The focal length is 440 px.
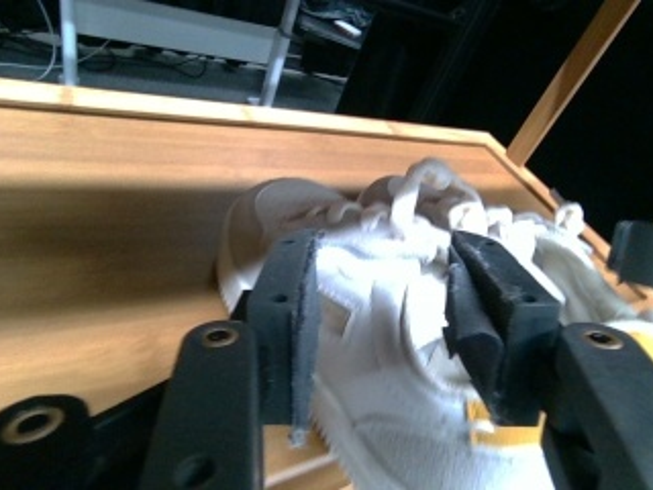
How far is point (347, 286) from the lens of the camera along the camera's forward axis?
125mm

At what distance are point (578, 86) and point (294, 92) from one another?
6.889 feet

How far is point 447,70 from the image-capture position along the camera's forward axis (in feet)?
4.821

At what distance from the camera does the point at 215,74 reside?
215.0 centimetres

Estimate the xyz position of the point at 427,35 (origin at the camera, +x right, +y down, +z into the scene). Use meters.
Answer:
(0.340, -0.701, 1.464)

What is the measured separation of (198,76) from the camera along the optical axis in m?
2.090

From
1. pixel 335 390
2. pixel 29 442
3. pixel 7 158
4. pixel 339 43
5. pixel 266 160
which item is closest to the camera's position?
pixel 29 442

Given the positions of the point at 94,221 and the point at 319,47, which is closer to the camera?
the point at 94,221

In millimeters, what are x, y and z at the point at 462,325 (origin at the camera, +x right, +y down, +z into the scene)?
(26, 15, 82)

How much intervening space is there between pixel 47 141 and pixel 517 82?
1415 millimetres

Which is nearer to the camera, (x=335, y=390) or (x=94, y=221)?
(x=335, y=390)

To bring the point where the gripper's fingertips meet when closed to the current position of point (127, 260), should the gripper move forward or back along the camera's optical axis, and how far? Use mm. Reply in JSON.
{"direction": "forward", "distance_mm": 71}

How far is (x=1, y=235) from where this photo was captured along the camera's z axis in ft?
0.570

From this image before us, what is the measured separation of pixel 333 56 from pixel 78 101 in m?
2.360

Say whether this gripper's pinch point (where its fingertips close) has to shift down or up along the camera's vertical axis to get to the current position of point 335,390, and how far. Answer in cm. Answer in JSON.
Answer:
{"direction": "down", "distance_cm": 3.1}

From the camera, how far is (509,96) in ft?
4.519

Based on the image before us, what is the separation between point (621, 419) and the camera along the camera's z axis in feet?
0.172

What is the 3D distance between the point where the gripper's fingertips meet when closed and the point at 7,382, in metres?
0.118

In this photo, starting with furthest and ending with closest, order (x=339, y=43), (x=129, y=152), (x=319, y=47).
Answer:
(x=319, y=47), (x=339, y=43), (x=129, y=152)

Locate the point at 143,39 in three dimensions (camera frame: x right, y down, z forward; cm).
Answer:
(-67.8, -76.5, 167.6)

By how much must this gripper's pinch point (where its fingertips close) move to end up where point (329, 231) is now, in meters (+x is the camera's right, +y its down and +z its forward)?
(-0.014, -0.012, 0.022)

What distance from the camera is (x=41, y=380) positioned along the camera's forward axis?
140mm

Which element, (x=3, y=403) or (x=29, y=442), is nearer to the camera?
(x=29, y=442)

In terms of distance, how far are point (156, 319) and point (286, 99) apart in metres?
2.201

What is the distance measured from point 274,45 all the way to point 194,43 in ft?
1.043

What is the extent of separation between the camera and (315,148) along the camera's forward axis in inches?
11.84

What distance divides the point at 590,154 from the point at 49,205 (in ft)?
1.259
